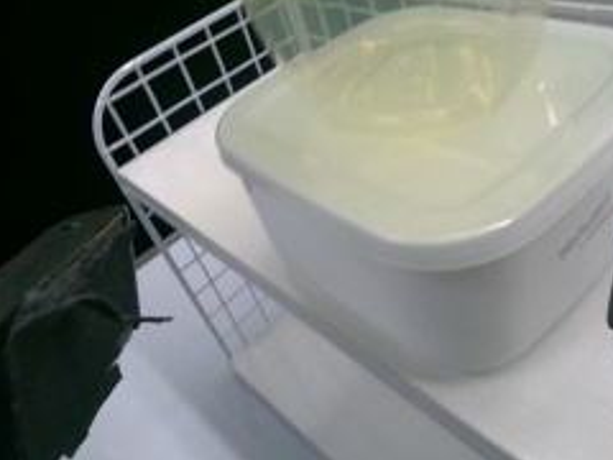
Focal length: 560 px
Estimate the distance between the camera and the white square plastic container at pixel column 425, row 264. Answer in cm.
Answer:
12.9
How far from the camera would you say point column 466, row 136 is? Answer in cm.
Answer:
15.4
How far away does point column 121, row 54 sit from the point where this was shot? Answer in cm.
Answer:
110.9
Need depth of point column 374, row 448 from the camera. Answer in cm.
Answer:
36.1
